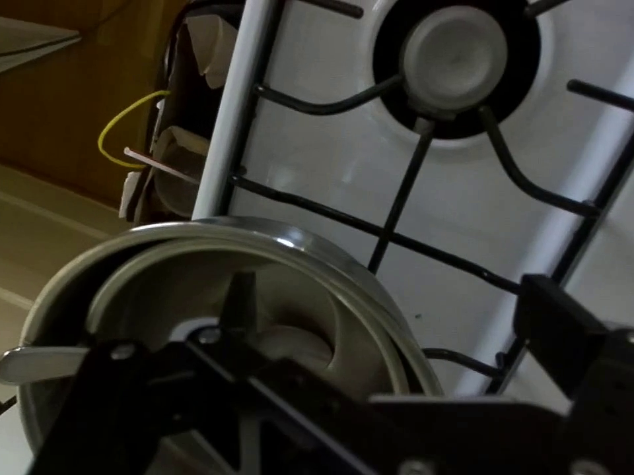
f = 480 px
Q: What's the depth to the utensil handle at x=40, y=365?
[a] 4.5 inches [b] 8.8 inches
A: b
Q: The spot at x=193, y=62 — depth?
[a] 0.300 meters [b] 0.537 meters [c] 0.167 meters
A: b
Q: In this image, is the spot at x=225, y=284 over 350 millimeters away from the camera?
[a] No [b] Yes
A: a
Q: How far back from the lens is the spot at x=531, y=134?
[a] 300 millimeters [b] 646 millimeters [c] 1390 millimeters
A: a
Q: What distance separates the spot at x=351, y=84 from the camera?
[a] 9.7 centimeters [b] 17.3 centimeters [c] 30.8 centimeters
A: c
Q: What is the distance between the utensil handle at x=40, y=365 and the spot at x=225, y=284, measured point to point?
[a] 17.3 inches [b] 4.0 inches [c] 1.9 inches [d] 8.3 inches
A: b
